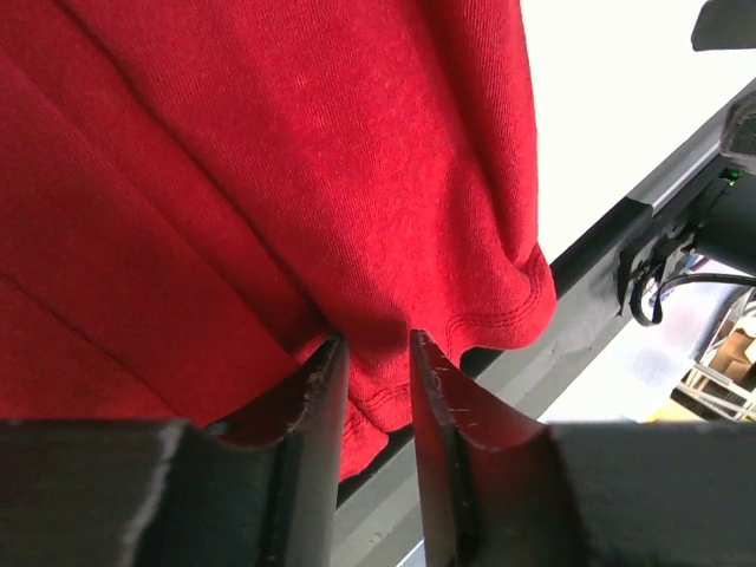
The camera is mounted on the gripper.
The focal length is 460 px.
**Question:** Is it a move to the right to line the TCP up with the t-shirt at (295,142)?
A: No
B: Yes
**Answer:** A

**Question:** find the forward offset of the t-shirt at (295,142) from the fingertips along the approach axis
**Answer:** 12 mm

